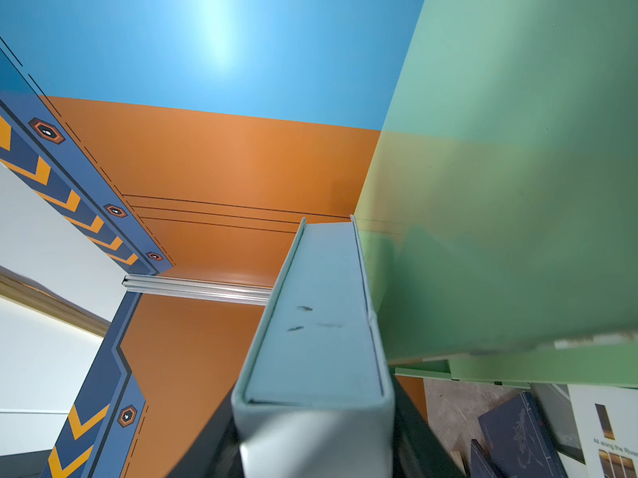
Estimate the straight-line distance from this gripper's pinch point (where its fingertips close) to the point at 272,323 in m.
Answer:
0.025

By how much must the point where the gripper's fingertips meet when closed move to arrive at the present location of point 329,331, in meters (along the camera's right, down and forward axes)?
(0.005, -0.019, -0.004)

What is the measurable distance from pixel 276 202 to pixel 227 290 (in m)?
0.463

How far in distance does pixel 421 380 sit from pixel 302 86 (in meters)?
0.755

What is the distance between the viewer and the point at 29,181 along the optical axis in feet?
1.737

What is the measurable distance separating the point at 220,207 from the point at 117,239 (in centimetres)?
35.3

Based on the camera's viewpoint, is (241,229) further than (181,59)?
Yes

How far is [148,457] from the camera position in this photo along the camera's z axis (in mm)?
679

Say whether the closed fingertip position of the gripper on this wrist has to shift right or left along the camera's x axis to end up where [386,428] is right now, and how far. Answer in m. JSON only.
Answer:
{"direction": "right", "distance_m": 0.019}

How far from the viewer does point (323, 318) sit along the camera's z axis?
0.097m

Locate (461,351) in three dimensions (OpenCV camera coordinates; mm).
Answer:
(50, 37, 95)

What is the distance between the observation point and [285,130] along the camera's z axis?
15.57 inches

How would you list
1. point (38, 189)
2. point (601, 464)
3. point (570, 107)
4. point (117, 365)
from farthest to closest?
1. point (117, 365)
2. point (38, 189)
3. point (601, 464)
4. point (570, 107)

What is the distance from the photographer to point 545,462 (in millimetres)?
346

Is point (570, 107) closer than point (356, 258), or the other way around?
point (570, 107)

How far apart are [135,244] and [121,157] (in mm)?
322

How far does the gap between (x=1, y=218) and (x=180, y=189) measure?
1640 millimetres

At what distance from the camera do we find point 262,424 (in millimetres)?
69

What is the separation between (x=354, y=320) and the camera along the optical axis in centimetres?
9.6

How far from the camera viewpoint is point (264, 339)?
0.090 meters

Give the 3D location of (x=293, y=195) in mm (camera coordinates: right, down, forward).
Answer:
(-49, -78, 512)

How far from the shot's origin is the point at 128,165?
1.559ft

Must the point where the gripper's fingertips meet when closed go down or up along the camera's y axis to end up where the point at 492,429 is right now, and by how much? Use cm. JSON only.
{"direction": "down", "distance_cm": 23.9}

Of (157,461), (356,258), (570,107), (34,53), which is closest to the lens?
(570,107)

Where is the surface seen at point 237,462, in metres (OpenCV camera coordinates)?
(-0.022, 0.056, 0.073)

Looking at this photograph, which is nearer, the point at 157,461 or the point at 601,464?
the point at 601,464

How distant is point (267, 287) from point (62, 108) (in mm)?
628
